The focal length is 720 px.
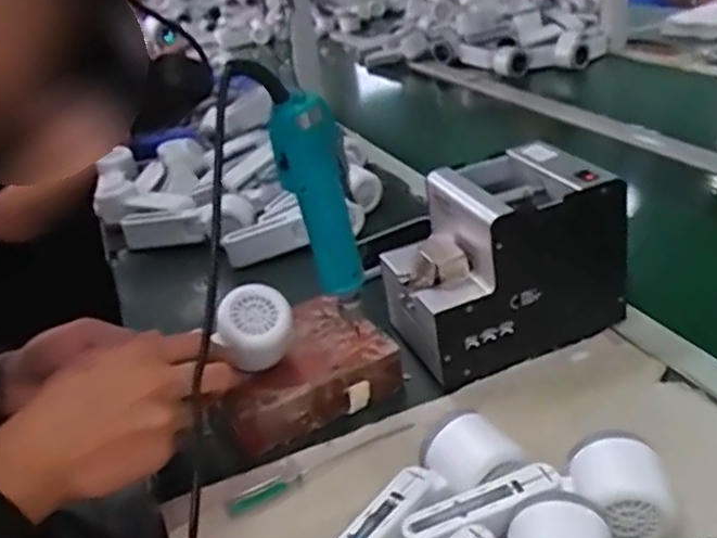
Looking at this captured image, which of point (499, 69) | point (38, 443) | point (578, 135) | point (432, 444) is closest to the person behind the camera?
point (38, 443)

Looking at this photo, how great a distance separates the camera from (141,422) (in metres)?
0.454

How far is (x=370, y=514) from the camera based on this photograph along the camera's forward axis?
17.28 inches

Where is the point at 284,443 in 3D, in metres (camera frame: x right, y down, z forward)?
(-0.057, 0.136, 0.565)

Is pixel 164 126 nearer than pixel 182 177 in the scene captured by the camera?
No

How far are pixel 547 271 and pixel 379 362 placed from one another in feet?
0.500

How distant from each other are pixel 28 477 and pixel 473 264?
0.351 m

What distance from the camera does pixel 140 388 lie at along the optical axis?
456 mm

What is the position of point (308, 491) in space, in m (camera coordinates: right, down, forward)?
(-0.035, 0.158, 0.513)

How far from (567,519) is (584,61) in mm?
1074

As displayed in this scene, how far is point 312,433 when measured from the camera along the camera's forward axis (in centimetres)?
57.3

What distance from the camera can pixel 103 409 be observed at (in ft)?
1.456

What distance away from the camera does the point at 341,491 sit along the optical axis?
0.508m

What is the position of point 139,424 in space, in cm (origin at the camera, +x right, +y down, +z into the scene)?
(-13.6, 9.7, 45.3)

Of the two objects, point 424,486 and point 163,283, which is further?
point 163,283

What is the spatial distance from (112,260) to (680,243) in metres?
1.111

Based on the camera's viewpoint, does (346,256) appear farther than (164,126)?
No

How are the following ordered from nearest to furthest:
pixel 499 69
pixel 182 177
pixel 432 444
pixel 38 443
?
pixel 38 443, pixel 432 444, pixel 182 177, pixel 499 69

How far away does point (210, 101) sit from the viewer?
1.053 meters

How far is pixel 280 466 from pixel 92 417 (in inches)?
5.97

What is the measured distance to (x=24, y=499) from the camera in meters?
0.417

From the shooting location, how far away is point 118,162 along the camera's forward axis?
1.044 metres

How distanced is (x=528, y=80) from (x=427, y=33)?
24.4 centimetres
